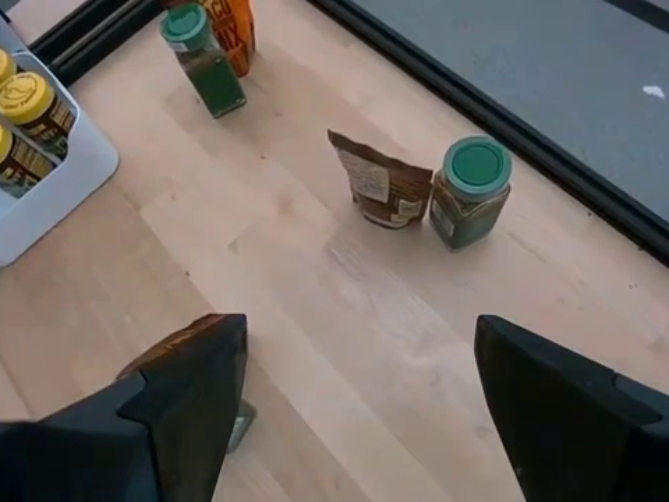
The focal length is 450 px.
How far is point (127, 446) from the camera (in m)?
0.05
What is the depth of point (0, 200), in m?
0.50
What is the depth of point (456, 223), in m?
0.34
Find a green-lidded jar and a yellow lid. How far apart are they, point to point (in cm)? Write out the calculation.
Green-lidded jar: at (187, 34), depth ≈ 39.3 cm
Yellow lid: at (24, 98), depth ≈ 38.8 cm
Difference across the image ≈ 15.2 cm
Depth difference = 39.3 − 38.8 = 0.5 cm
Total distance = √(difference across the image² + depth difference²) = √(15.2² + 0.5²) = 15.2 cm
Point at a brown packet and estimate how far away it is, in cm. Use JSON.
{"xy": [389, 183], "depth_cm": 33.8}
